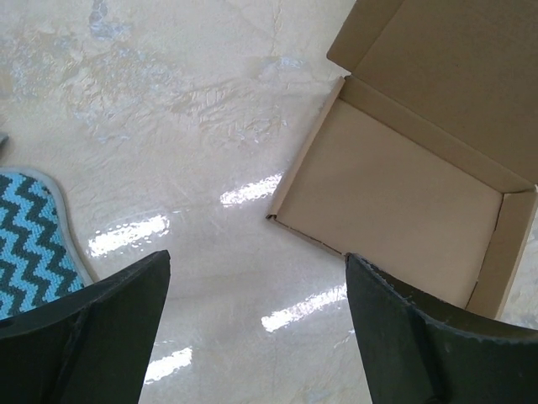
[request] From the camera's view, which side of the lid near <456, 61>, left or right, is farther from the gripper?
[reply] right
[request] To move the plain brown cardboard paper box near <412, 176> toward the middle of the image, do I slide it right or left?
[reply] left
[request] Where would the plain brown cardboard paper box near <412, 176> land, top or bottom, once the image is given a quarter-turn clockwise?
[reply] bottom
[request] Pushing the lid near <456, 61> leftward: does that bring it nearer the image centre?
[reply] yes
